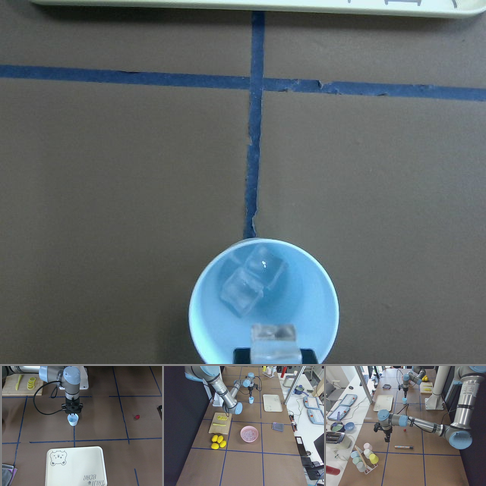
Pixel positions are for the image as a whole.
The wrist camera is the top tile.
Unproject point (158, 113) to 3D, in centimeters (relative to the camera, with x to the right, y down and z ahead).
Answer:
(-6.4, -5.0, 26.4)

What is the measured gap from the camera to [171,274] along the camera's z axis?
10.24 inches

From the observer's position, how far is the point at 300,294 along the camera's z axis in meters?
0.232

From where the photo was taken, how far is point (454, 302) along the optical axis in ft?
0.867

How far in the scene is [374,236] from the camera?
265 mm

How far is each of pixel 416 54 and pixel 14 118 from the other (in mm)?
308

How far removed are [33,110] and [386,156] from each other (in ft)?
0.879

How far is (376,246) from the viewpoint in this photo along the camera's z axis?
10.41 inches

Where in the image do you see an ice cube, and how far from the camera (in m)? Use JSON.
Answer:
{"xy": [273, 336], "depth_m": 0.149}

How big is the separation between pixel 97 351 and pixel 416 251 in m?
0.248

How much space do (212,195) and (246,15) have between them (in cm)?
14.0

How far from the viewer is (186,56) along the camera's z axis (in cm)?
26.6

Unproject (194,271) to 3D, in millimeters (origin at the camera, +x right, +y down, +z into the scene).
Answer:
(-37, 67, 261)

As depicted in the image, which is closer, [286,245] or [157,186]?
[286,245]

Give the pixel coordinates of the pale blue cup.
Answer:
[205,304]

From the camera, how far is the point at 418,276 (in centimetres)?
26.4

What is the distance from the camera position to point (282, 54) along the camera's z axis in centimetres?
26.7
